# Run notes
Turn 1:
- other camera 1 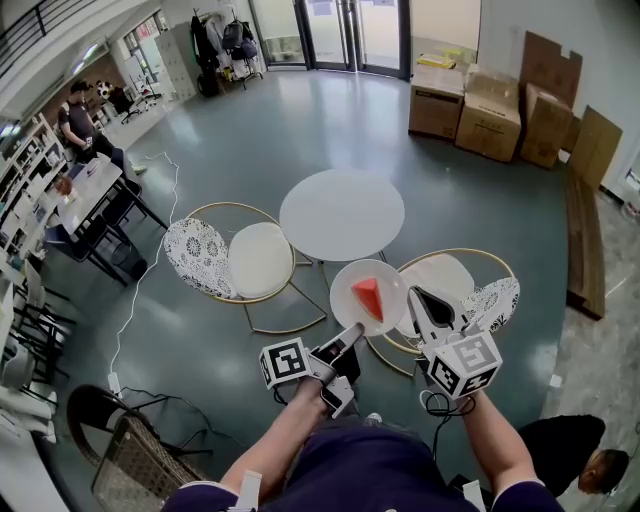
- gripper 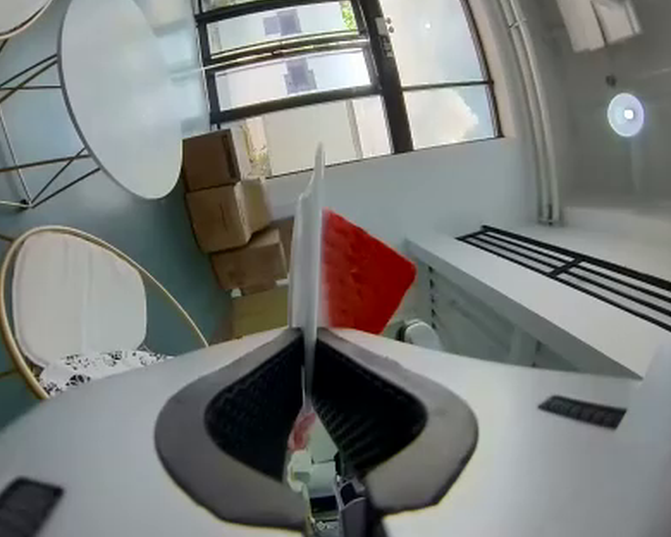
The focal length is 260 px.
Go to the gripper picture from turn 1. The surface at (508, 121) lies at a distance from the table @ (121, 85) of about 4.66m.
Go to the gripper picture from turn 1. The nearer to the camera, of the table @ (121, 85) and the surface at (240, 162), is the table @ (121, 85).
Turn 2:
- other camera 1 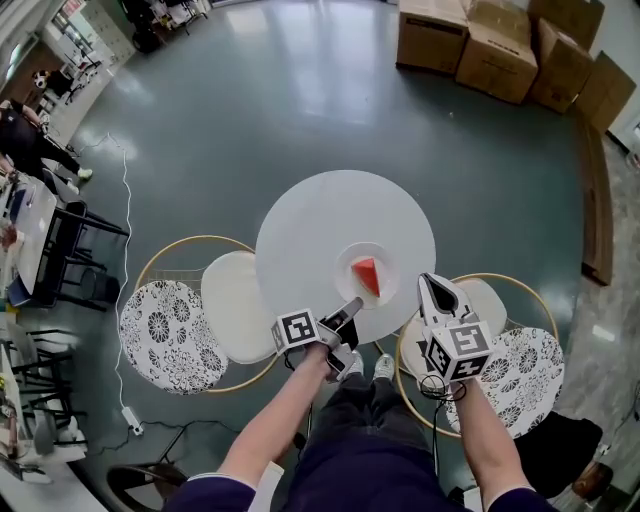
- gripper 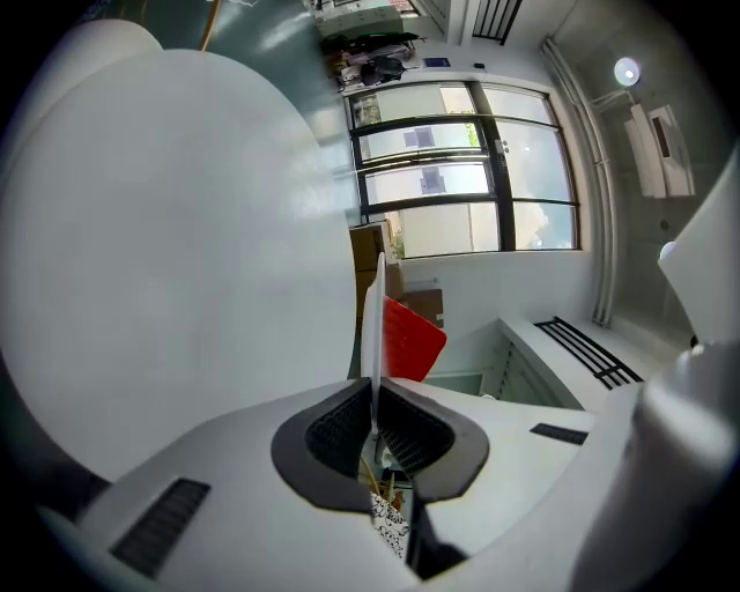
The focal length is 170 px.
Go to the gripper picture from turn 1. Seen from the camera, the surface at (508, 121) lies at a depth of 3.24m.
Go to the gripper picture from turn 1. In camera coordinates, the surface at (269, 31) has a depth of 2.42m.
